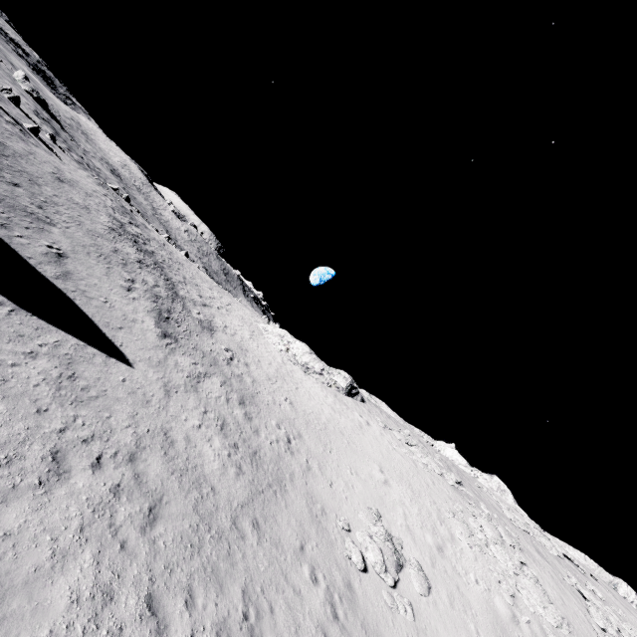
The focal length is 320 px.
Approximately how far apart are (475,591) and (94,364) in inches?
872

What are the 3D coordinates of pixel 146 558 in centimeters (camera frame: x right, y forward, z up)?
(-404, 749, -565)

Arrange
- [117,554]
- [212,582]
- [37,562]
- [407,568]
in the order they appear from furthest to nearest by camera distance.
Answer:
[407,568], [212,582], [117,554], [37,562]

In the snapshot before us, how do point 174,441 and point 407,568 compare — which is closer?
point 174,441

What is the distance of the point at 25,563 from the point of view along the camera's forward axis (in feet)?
18.8

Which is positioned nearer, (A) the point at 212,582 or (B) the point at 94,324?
(A) the point at 212,582

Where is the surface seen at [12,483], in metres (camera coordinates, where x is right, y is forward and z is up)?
(-6.36, 6.62, -3.42)

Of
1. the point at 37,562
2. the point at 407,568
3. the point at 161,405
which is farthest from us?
the point at 407,568

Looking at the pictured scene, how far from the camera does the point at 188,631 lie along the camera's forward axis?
22.6 ft

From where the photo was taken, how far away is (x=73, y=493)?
24.4 feet

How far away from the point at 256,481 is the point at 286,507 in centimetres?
170

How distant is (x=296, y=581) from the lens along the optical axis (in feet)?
34.8

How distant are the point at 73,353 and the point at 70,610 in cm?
792

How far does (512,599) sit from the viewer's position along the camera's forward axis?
18.2 meters

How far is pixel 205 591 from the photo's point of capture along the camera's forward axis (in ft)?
26.1

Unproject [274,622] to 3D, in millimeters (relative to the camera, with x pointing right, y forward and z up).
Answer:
(-1210, 8703, -8309)

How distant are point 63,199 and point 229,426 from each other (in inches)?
724

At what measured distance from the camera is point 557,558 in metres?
28.4

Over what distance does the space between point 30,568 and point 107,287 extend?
14051 millimetres

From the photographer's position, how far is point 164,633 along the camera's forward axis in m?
6.51

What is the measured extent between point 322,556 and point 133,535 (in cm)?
798

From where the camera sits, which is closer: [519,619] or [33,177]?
[519,619]

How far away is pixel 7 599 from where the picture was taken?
204 inches
